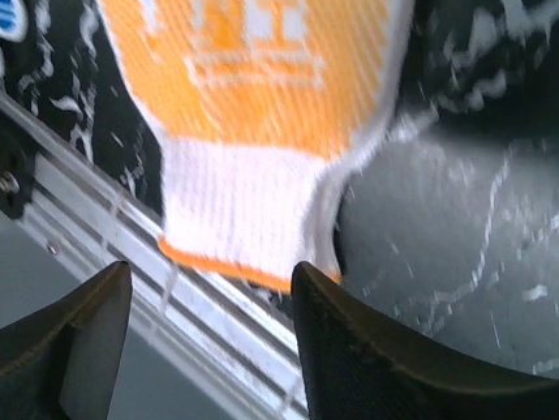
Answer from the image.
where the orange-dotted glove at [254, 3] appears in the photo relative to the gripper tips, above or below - Above.
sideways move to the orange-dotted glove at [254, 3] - Right by 1.5 centimetres.
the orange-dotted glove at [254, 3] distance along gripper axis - 8.9 centimetres.
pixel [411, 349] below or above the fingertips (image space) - Below.
